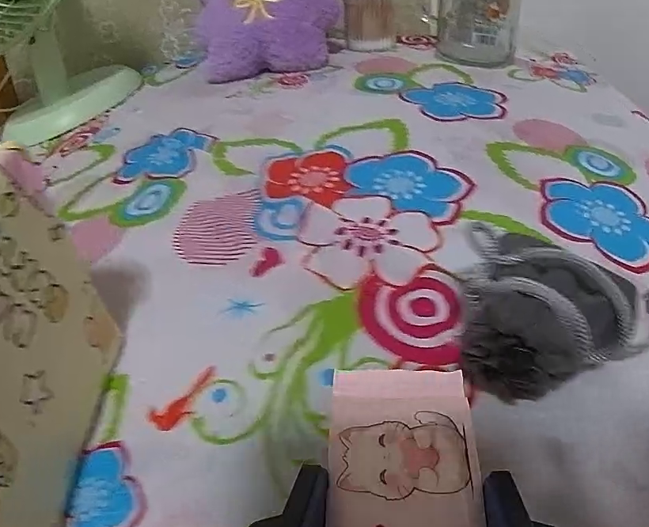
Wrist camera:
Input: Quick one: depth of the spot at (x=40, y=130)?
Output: 42.3 centimetres.
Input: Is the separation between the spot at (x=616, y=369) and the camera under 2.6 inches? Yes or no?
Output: No.
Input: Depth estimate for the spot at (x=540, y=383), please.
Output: 15.4 centimetres.
